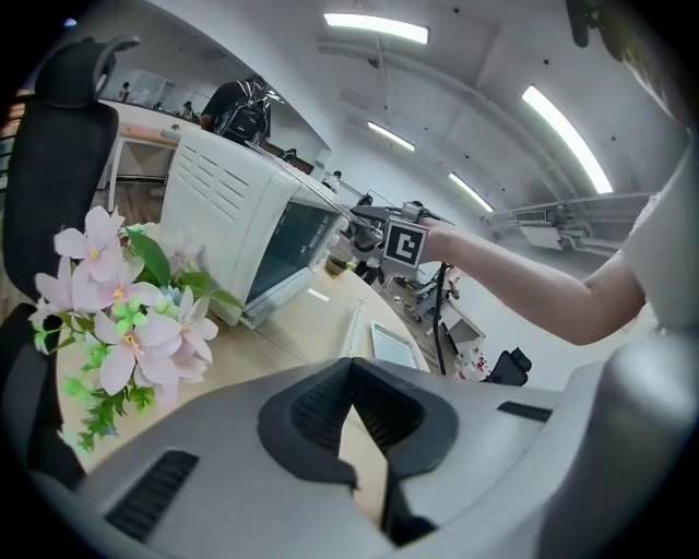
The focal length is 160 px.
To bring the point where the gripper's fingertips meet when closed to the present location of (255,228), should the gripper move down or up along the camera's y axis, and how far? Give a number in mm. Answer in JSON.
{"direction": "up", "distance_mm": 112}

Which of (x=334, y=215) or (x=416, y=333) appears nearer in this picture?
(x=334, y=215)

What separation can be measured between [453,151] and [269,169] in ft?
14.468

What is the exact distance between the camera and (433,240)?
0.659ft

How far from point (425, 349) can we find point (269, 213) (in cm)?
292.7

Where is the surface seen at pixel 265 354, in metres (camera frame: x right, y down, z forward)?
(-0.151, 0.136, 0.264)

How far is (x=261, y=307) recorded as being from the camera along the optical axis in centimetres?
30.5

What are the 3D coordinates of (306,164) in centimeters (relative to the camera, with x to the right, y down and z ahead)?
(-137.0, -364.2, 452.2)

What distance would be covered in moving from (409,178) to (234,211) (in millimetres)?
5163

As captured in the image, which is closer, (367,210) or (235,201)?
(235,201)

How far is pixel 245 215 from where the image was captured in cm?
16.7

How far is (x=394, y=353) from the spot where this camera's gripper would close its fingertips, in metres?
0.462

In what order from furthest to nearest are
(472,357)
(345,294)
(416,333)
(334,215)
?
1. (416,333)
2. (472,357)
3. (345,294)
4. (334,215)

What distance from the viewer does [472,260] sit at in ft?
0.608

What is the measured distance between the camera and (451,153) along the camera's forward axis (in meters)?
2.814

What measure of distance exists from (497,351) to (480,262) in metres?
3.373

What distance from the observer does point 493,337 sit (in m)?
2.423

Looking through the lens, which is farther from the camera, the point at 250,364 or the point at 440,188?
the point at 440,188

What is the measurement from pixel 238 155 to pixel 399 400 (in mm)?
268

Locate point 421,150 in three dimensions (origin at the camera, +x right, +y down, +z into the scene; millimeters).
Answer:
(1787, -3240, 3324)

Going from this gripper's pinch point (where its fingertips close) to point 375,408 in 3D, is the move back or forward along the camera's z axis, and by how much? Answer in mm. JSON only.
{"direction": "back", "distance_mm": 31}

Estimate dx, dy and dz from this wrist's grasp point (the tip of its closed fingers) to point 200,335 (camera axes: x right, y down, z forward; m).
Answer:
(-0.142, -0.002, 0.004)

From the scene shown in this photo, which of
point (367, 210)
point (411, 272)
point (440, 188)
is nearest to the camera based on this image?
point (411, 272)

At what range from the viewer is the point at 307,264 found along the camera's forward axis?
55.1cm

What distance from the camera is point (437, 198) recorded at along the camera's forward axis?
13.386ft

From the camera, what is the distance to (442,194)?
4.013 meters

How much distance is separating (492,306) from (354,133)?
5922 millimetres
